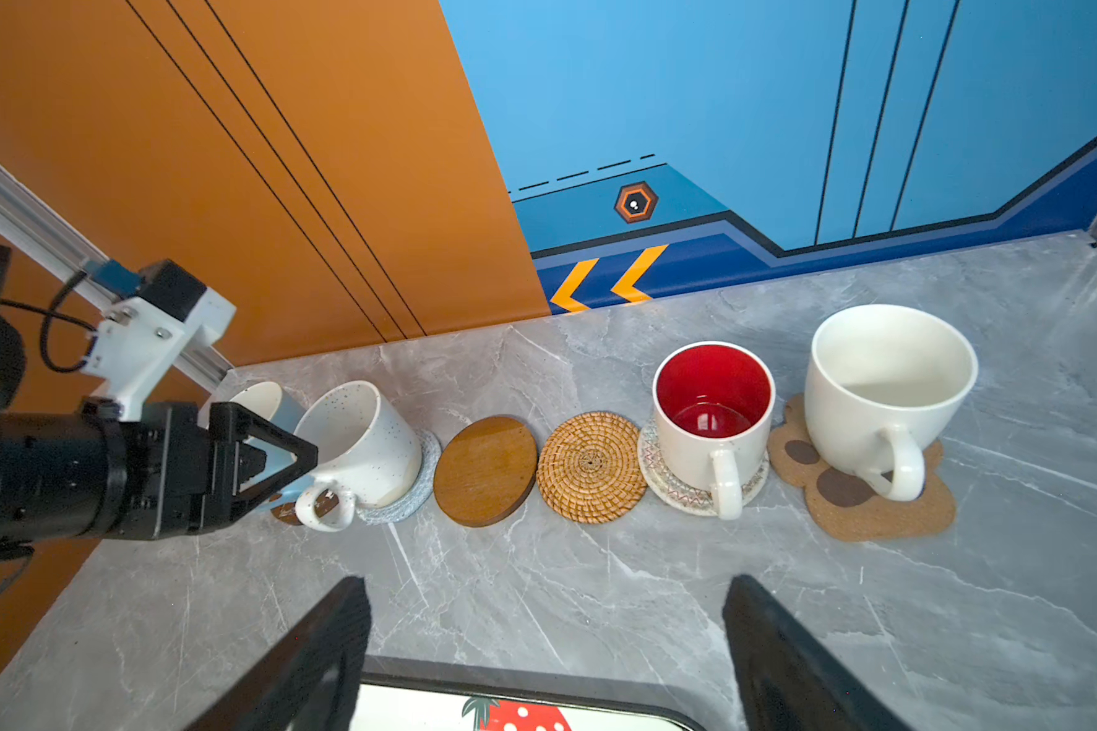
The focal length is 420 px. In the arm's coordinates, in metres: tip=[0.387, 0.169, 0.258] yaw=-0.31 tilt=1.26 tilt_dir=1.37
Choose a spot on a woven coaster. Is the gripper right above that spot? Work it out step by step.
Woven coaster: at (589, 472)
Spot straight below the gripper: (662, 721)
Offset right in the image ≈ -0.036 m
Offset up in the image ≈ 0.169 m
Image right, in the arm's axes = (cos(yaw), sin(yaw)) = (cos(-0.31), sin(-0.31)) = (0.952, -0.305)
Image up, in the arm's axes = (-sin(yaw), cos(yaw)) = (0.305, 0.952)
Move = offset right · image right + offset up · image up = -0.036 · (0.952, -0.305) + 0.169 · (0.305, 0.952) = (0.017, 0.172) m
New position = tip + move = (0.387, 0.169) + (0.017, 0.172) = (0.404, 0.341) m
Distance to move = √(0.017² + 0.172²) = 0.173 m
Lined up (within 0.02 m)? 0.173 ≥ 0.02, so no
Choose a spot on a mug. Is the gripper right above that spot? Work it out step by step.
Mug: at (894, 364)
Spot straight below the gripper: (662, 721)
Offset right in the image ≈ 0.200 m
Offset up in the image ≈ 0.171 m
Image right, in the arm's axes = (cos(yaw), sin(yaw)) = (cos(-0.31), sin(-0.31)) = (0.952, -0.305)
Image up, in the arm's axes = (-sin(yaw), cos(yaw)) = (0.305, 0.952)
Move = offset right · image right + offset up · image up = 0.200 · (0.952, -0.305) + 0.171 · (0.305, 0.952) = (0.243, 0.102) m
New position = tip + move = (0.387, 0.169) + (0.243, 0.102) = (0.630, 0.271) m
Distance to move = √(0.243² + 0.102²) = 0.264 m
Lined up (within 0.02 m)? 0.264 ≥ 0.02, so no
